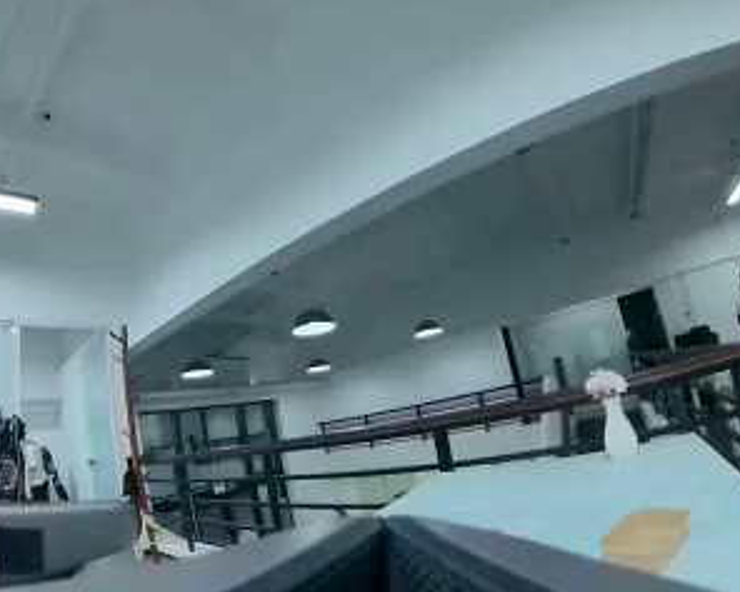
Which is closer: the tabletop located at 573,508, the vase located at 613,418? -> the tabletop
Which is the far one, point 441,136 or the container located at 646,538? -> point 441,136
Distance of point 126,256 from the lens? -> 3.66 m
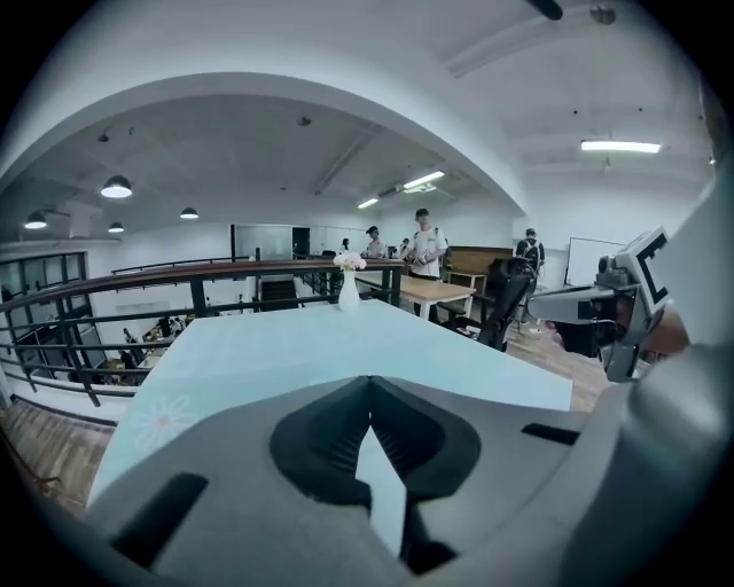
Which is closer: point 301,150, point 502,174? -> point 502,174
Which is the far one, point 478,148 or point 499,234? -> point 499,234
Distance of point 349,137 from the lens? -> 2.73 m
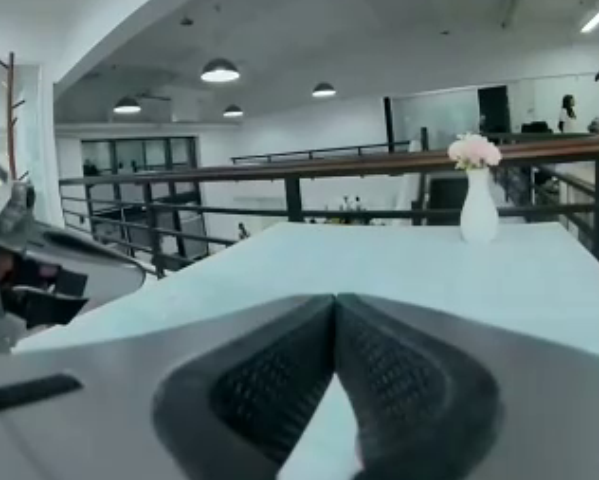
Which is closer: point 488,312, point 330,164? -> point 488,312
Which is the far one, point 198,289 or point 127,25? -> point 127,25
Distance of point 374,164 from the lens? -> 1.01 m
